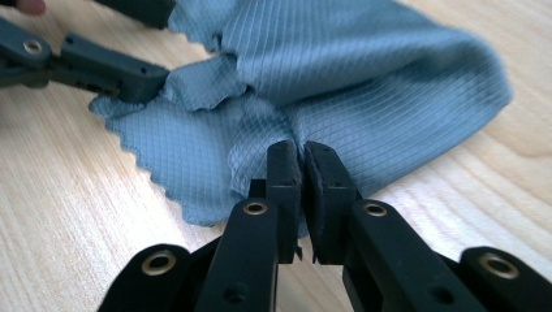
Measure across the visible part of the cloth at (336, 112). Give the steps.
Real span ≈ 17.5 cm
Edge pixels: (95, 112), (497, 112)
Apparent span = 497 - 95 = 402 px
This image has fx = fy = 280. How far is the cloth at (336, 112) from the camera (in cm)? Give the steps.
Distance = focal length · real span / apparent span = 280 · 17.5 / 402 = 12.2 cm
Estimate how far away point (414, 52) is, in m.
0.102
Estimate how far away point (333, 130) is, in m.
0.103
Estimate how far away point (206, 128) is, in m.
0.119
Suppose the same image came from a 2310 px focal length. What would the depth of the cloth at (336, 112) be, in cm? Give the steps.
Distance = focal length · real span / apparent span = 2310 · 17.5 / 402 = 100.6 cm
